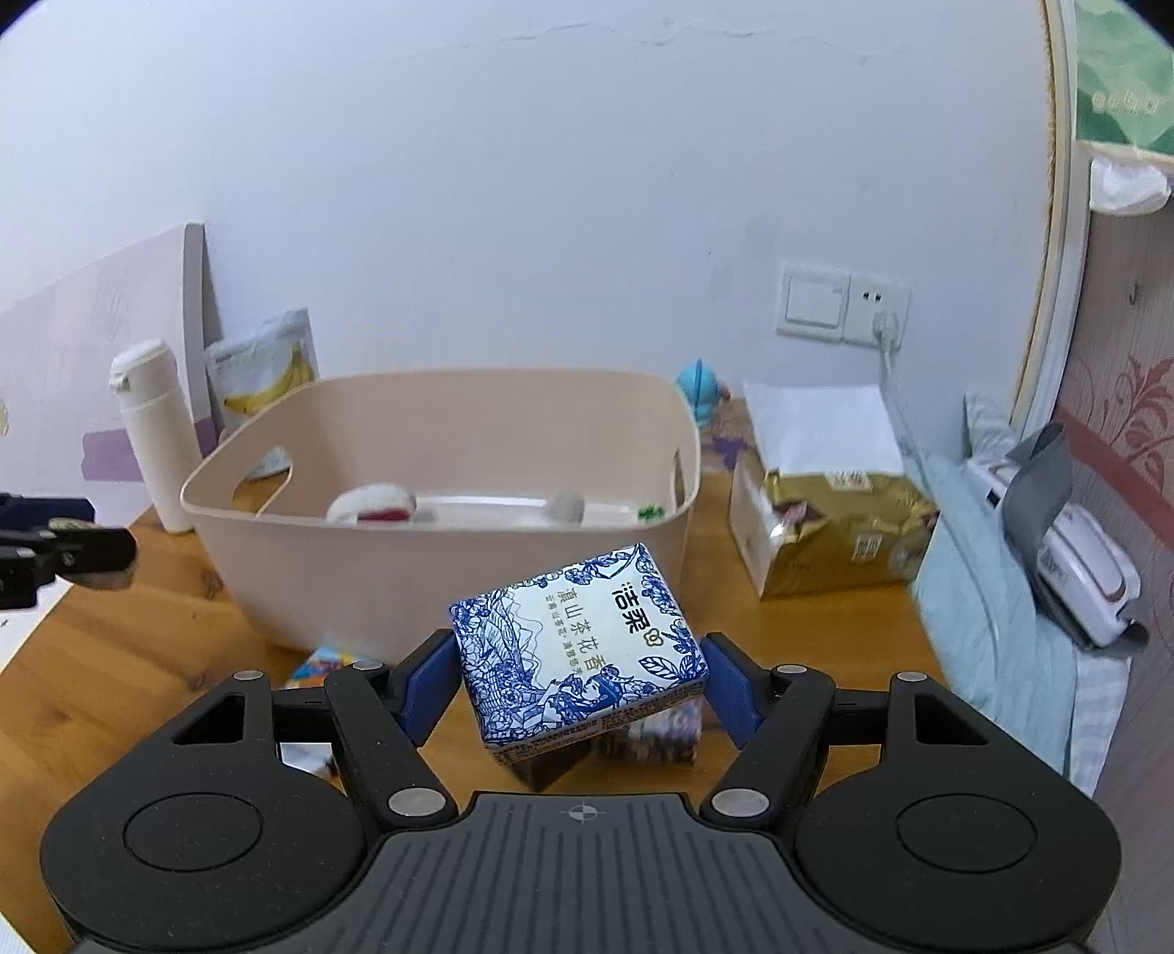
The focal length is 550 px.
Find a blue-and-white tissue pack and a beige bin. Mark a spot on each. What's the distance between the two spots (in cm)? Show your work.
Blue-and-white tissue pack: at (580, 654), depth ≈ 12.4 cm
Beige bin: at (294, 558), depth ≈ 24.4 cm
Offset across the image ≈ 14.2 cm
Depth offset = 24.4 − 12.4 = 12.0 cm
Total distance = √(offset across the image² + depth offset²) = √(14.2² + 12.0²) = 18.6 cm
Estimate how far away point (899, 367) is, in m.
0.606
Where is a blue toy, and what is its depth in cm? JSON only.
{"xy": [701, 390], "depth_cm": 55.0}
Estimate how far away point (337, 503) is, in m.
0.373
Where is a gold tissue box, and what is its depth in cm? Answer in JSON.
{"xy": [830, 536], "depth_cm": 32.5}
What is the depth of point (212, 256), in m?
0.593
